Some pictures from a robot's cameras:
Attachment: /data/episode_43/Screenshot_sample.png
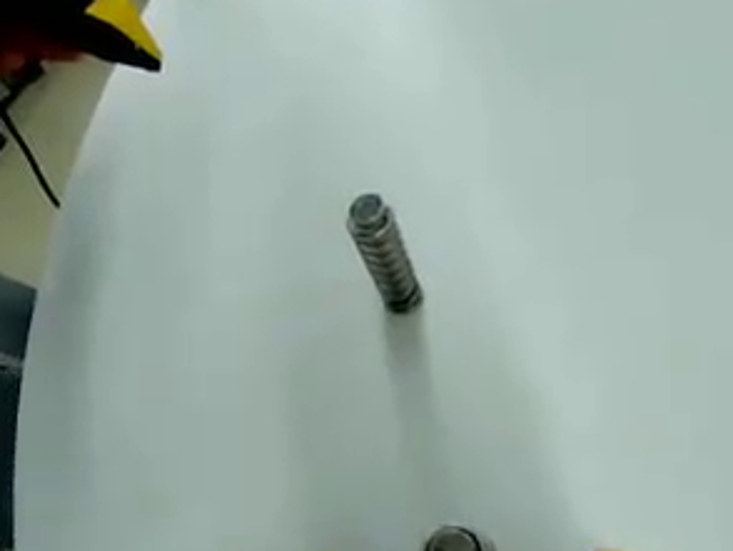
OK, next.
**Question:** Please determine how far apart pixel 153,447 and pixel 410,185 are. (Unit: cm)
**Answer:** Approx. 16.5 centimeters.

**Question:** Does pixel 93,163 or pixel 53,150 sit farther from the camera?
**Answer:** Pixel 53,150.

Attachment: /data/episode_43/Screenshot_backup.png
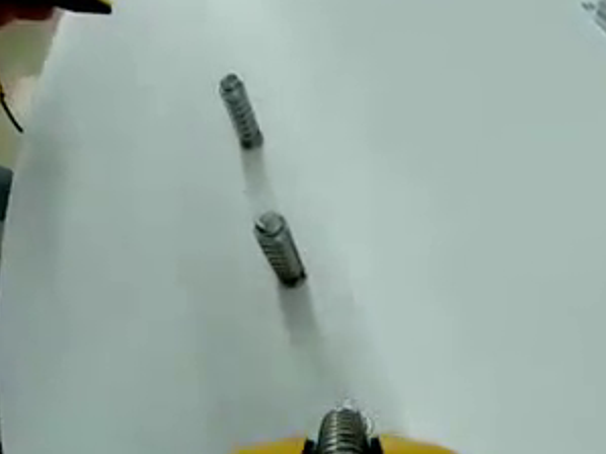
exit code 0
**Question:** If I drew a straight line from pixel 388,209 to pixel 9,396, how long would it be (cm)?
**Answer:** Approx. 28.3 centimeters.

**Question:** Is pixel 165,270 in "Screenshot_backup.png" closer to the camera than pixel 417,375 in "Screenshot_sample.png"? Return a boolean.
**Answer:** False

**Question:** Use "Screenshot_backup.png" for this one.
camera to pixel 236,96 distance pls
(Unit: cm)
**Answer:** Approx. 24.2 centimeters.

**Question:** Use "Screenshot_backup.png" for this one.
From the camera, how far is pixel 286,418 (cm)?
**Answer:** Approx. 19.7 centimeters.

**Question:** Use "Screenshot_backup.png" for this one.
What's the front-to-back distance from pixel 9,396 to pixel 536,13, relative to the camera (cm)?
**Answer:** Approx. 10.2 centimeters.

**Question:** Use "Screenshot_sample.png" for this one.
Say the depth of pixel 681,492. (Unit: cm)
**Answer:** Approx. 14.0 centimeters.

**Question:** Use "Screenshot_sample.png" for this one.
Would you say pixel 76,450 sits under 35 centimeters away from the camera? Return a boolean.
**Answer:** True

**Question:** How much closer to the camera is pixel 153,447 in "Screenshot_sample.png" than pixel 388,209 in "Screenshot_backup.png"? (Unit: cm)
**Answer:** 4.1 centimeters.

